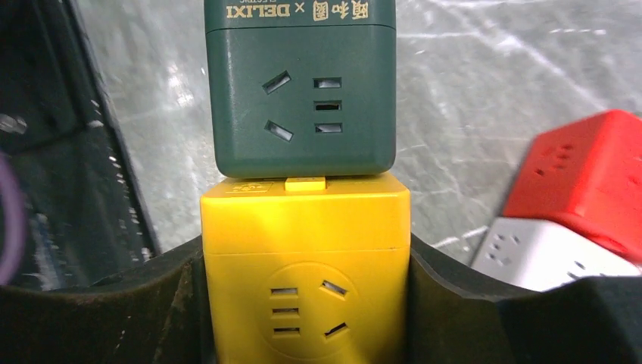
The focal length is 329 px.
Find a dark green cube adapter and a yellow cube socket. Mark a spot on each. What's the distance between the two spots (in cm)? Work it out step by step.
Dark green cube adapter: at (303, 85), depth ≈ 9.2 cm
Yellow cube socket: at (306, 251), depth ≈ 8.9 cm
Difference across the image ≈ 4.6 cm
Depth difference = 9.2 - 8.9 = 0.3 cm
Total distance = sqrt(difference across the image^2 + depth difference^2) = sqrt(4.6^2 + 0.3^2) = 4.6 cm
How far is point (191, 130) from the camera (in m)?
0.217
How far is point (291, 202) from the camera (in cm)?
8.7
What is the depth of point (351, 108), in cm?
9.4
